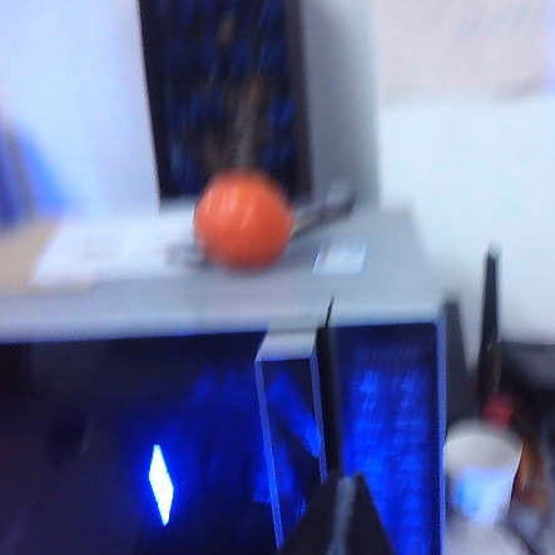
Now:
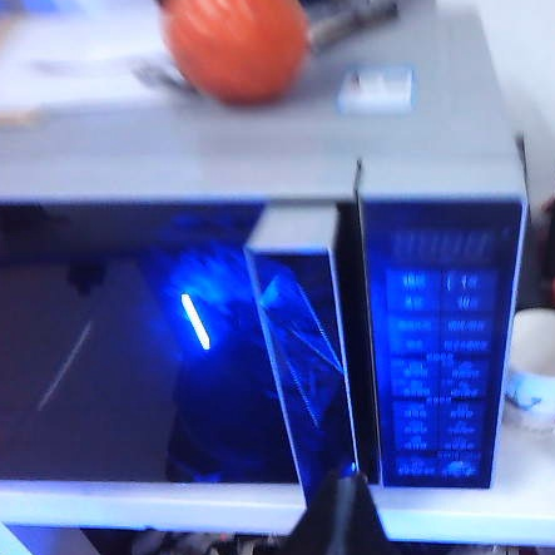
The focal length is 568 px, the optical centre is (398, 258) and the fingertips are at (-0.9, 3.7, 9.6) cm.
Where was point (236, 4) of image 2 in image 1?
[246, 205]
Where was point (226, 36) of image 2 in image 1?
[238, 225]
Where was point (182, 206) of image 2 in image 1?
[206, 335]
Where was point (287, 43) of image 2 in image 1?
[278, 229]
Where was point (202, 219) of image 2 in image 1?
[219, 345]
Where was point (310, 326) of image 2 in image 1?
[298, 416]
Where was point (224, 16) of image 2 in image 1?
[238, 213]
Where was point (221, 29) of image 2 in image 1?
[235, 221]
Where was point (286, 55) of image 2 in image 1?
[277, 237]
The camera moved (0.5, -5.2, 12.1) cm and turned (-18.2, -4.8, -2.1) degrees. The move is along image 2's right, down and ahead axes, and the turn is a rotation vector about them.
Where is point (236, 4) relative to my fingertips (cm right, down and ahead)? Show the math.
Same point in image 1: (246, 205)
Lens distortion: small
Without the rotation = (246, 205) rotated by (18.2, 4.8, 2.1) degrees = (291, 8)
Shift in x = 291 - 236 = 55 px
Pixels from centre = 291 - 398 = -107 px
Depth = (focal length · move right - pixels from centre · move ahead) / shift = (568 · 0.5 - (-107) · 12.1) / 55 = (284 - (-1294.7)) / 55 = 1578.7 / 55 = 28.7 cm
Right of the camera = (x - centre x) · depth / focal length = (236 - 398) · 28.7 / 568 = -8.2 cm
Down from the camera = (y - centre y) · depth / focal length = (4 - 258) · 28.7 / 568 = -12.8 cm
From the fingertips = (right, down, depth) - fingertips = (-8.2, -12.8, 28.7) - (-0.9, 3.7, 9.6) = (-7.3, -16.5, 19.1) cm
Between the fingers? no
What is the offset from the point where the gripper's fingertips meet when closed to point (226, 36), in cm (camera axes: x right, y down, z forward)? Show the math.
Same point in image 1: (238, 225)
Lens distortion: small
Without the rotation = (238, 225) rotated by (18.2, 4.8, 2.1) degrees = (284, 31)
Shift in x = 284 - 226 = 58 px
Pixels from centre = 284 - 398 = -114 px
Depth = (focal length · move right - pixels from centre · move ahead) / shift = (568 · 0.5 - (-114) · 12.1) / 58 = (284 - (-1379.4)) / 58 = 1663.4 / 58 = 28.7 cm
Right of the camera = (x - centre x) · depth / focal length = (226 - 398) · 28.7 / 568 = -8.7 cm
Down from the camera = (y - centre y) · depth / focal length = (36 - 258) · 28.7 / 568 = -11.2 cm
From the fingertips = (right, down, depth) - fingertips = (-8.7, -11.2, 28.7) - (-0.9, 3.7, 9.6) = (-7.8, -14.9, 19.1) cm
Between the fingers? no
